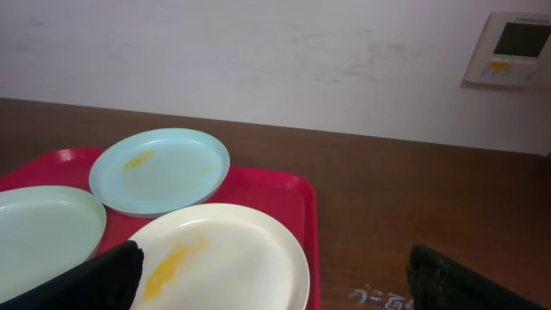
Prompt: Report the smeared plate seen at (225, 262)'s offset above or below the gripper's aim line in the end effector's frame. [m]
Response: down: 0.155

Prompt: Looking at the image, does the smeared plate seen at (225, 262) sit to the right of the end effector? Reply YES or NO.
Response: NO

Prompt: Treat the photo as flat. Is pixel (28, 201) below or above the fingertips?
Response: above

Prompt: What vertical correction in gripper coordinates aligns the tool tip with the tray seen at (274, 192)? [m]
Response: down: 0.151

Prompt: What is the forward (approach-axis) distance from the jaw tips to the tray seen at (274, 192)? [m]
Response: 0.279

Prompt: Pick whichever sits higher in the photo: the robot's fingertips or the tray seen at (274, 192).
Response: the tray seen at (274, 192)

